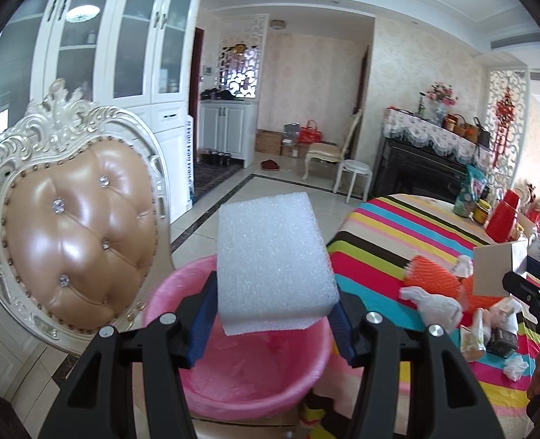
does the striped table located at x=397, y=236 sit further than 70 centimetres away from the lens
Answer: no
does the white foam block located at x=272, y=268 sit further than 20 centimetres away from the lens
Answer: no
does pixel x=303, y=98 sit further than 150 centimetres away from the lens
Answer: yes
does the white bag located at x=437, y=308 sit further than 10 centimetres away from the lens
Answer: yes
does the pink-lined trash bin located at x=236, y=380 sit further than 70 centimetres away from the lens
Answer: no
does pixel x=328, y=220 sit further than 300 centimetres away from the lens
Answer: no
